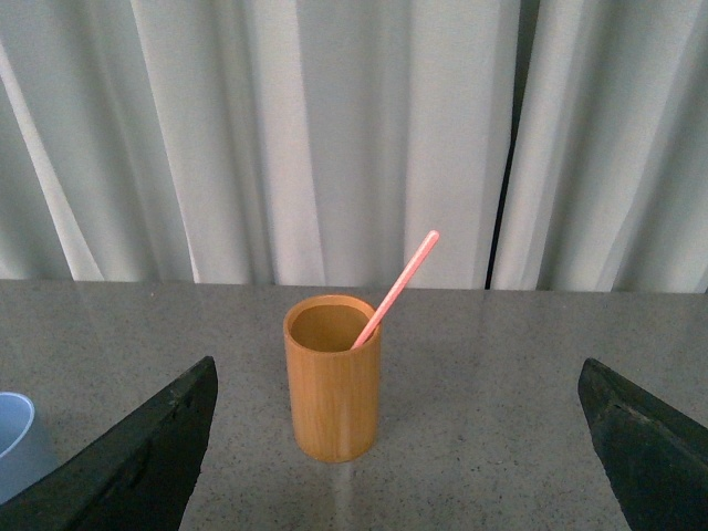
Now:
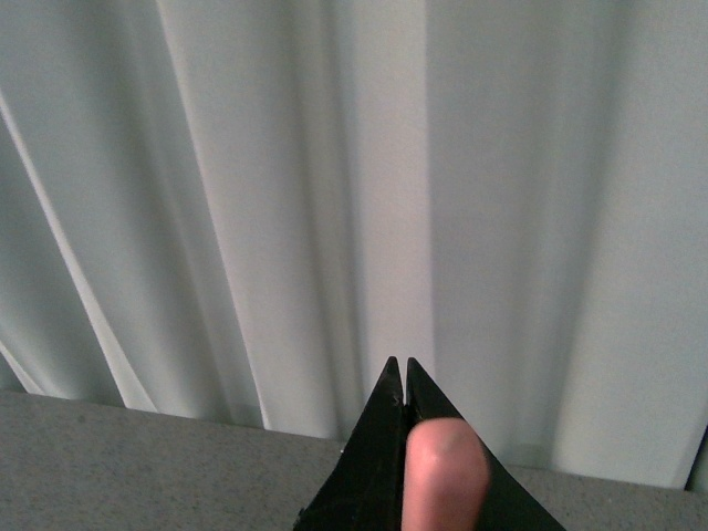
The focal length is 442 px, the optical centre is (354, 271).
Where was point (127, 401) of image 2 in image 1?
[76, 273]
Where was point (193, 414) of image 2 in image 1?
[135, 278]
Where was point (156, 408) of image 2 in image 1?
[103, 276]
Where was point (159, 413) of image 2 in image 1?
[106, 280]
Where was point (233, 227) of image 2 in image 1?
[173, 105]
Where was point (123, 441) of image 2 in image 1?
[78, 297]
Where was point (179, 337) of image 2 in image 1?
[123, 211]
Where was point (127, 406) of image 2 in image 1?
[75, 279]
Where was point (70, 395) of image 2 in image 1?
[20, 275]
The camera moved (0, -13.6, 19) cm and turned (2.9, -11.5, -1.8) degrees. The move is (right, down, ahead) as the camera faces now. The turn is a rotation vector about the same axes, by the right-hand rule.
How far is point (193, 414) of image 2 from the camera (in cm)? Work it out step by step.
Same point in image 1: (135, 278)
Lens distortion: small
With the camera's turn undone = (135, 278) rotated by (-2.9, 11.5, 1.8) degrees = (236, 294)
Shift in y = 294 - 414 = -120 px
Pixels from centre = 294 - 271 = 23 px
Depth = (focal length * move down - pixels from centre * move ahead) / shift = (442 * (-13.6) - 23 * 19) / (-120) = (-6011.2 - 437) / (-120) = -6448.2 / (-120) = 53.7 cm
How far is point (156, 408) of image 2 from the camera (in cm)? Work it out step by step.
Same point in image 1: (103, 276)
Lens distortion: small
With the camera's turn undone = (103, 276) rotated by (-2.9, 11.5, 1.8) degrees = (209, 291)
Shift in y = 291 - 408 = -117 px
Pixels from centre = 291 - 271 = 20 px
Depth = (focal length * move down - pixels from centre * move ahead) / shift = (442 * (-13.6) - 20 * 19) / (-117) = (-6011.2 - 380) / (-117) = -6391.2 / (-117) = 54.6 cm
